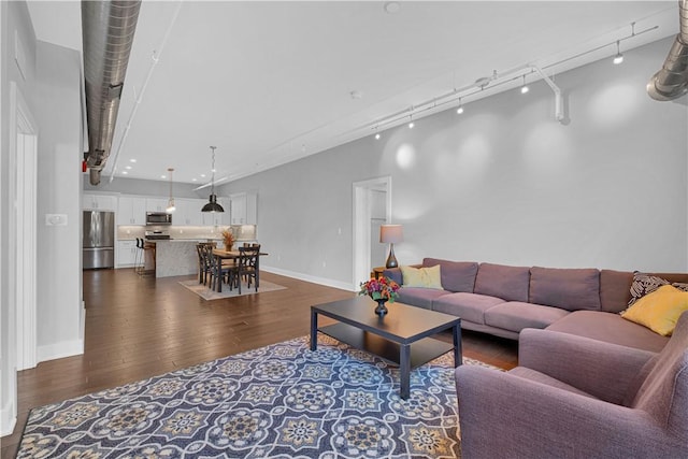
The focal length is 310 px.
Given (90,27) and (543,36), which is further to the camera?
(543,36)

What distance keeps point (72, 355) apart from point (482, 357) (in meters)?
4.02

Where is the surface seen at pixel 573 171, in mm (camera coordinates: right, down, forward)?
(2624, -664, 3553)

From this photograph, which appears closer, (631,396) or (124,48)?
(631,396)

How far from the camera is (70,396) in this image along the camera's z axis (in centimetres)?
232

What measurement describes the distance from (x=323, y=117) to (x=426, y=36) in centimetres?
234

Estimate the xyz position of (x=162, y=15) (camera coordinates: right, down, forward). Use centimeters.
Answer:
(-148, -174, 253)

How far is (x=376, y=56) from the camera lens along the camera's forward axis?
317 cm

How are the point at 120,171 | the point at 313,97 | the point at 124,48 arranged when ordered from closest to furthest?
the point at 124,48
the point at 313,97
the point at 120,171

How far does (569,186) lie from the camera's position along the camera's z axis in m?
3.59

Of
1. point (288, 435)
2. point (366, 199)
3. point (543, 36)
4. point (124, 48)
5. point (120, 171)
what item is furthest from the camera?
point (120, 171)

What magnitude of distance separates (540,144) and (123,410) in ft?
15.9

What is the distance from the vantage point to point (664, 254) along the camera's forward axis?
3.00 m

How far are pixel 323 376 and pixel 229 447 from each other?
969 mm

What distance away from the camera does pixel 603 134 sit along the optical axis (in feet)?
11.0

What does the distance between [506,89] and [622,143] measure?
4.85 ft

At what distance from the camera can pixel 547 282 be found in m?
3.40

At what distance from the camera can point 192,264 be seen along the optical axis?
8383 millimetres

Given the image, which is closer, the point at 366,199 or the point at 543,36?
the point at 543,36

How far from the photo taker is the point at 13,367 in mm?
2055

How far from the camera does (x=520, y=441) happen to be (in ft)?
3.98

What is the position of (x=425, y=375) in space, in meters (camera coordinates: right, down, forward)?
(0.70, 1.25, 2.66)

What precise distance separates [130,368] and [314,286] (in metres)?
4.16
